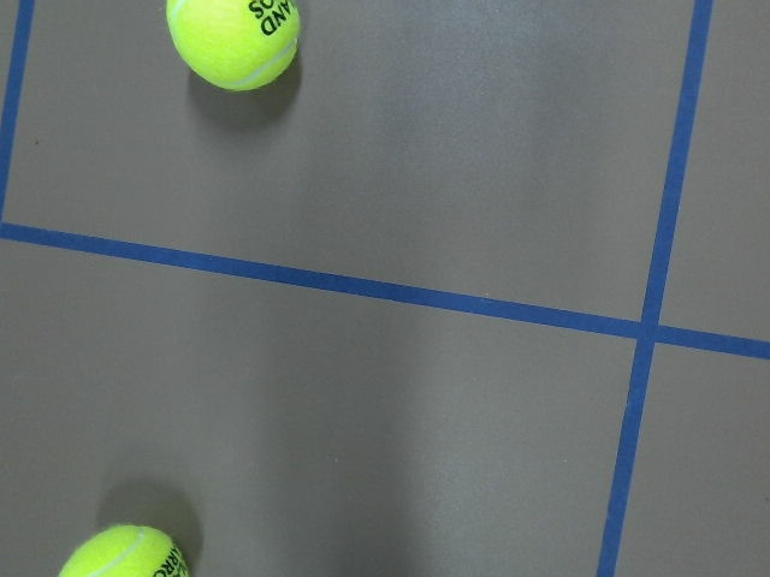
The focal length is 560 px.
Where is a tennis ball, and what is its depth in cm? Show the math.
Location: (238, 42)
Endpoints: (175, 45), (297, 45)
Size in pixels = 297 - 175 = 122 px
Actual size ~ 6.4 cm
Depth = focal length * actual size / size in pixels = 560 * 6.4 / 122 = 29.4 cm
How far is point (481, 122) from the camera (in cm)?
32.8
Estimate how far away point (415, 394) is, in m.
0.333
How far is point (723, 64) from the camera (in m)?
0.318
